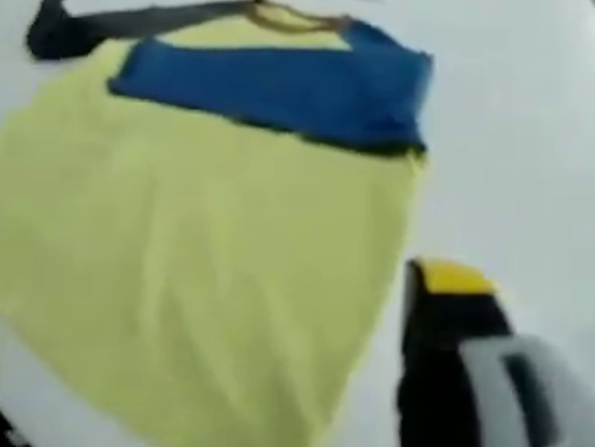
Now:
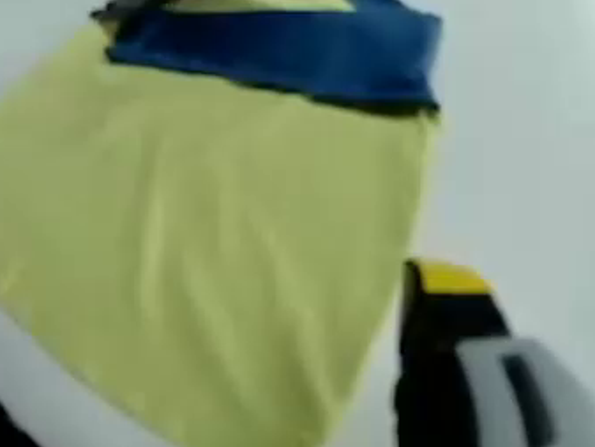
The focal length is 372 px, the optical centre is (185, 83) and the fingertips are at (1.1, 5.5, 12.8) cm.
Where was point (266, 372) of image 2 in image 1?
[256, 392]
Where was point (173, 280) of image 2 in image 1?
[170, 305]
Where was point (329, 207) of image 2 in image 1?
[318, 244]
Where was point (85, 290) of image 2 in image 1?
[85, 312]
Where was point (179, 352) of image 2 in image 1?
[174, 371]
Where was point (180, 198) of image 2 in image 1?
[178, 230]
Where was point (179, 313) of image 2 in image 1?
[175, 336]
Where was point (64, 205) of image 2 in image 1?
[66, 232]
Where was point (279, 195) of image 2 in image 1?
[272, 230]
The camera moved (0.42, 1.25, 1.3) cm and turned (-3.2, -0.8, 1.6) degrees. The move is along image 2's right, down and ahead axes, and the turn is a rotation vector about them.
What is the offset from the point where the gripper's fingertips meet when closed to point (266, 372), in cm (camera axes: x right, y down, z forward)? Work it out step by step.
Match in image 1: (256, 392)
Lens distortion: too large to triangulate
Depth by eye ≈ 12.9 cm
Right of the camera ≈ 3.7 cm
Down from the camera ≈ 13.2 cm
Offset = (right, down, depth) - fingertips = (3.7, 13.2, 12.9) - (1.1, 5.5, 12.8) = (2.6, 7.7, 0.1) cm
Would closing now pinch that exact spot? no
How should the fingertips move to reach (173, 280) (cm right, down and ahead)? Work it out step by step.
Match in image 1: (170, 305)
Lens distortion: too large to triangulate
Depth by eye ≈ 17.7 cm
Right of the camera ≈ -0.6 cm
Down from the camera ≈ 10.4 cm
Offset = (right, down, depth) - fingertips = (-0.6, 10.4, 17.7) - (1.1, 5.5, 12.8) = (-1.7, 4.9, 4.9) cm
Would closing now pinch that exact spot? no
